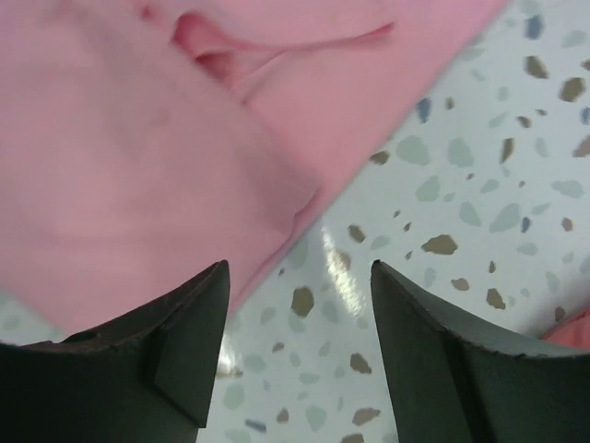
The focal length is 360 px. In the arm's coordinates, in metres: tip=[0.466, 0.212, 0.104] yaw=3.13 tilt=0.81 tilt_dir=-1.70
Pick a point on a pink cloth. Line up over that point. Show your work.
Pink cloth: pixel (144, 179)
Where the gripper would land: (284, 244)
Error right in the image ~ -0.088 m
Error up in the image ~ 0.042 m
Image right, in the arm's axes = (cos(yaw), sin(yaw)) = (cos(3.13), sin(3.13)) = (-1.000, 0.012)
Image up, in the arm's axes = (-sin(yaw), cos(yaw)) = (-0.012, -1.000)
Move = error right * image right + error up * image up = -0.088 * (-1.000, 0.012) + 0.042 * (-0.012, -1.000) = (0.087, -0.043) m
New position = tip + move = (0.466, 0.212) + (0.087, -0.043) = (0.553, 0.169) m
Distance to move = sqrt(0.087**2 + (-0.043)**2) = 0.097 m
Already lined up (within 0.02 m)? 0.097 >= 0.02, so no
